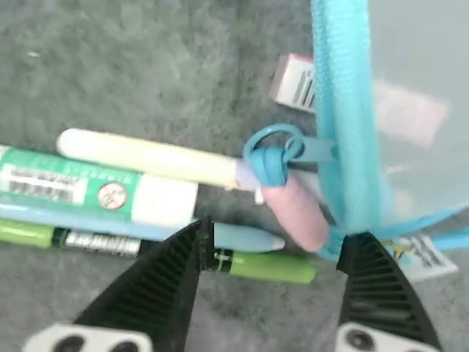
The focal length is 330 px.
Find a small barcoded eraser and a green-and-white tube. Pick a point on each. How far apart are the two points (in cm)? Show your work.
Small barcoded eraser: pixel (296, 81), depth ~ 11.4 cm
Green-and-white tube: pixel (95, 193), depth ~ 11.9 cm
Offset across the image ~ 8.1 cm
Depth offset = 11.9 - 11.4 = 0.5 cm
Straight-line distance = sqrt(offset across the image**2 + depth offset**2) = sqrt(8.1**2 + 0.5**2) = 8.1 cm
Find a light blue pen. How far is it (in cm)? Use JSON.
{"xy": [241, 237], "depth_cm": 14.8}
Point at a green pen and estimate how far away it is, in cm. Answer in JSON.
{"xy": [263, 266], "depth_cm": 15.4}
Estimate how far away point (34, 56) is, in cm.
11.5
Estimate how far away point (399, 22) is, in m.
0.12
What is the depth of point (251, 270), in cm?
15.3
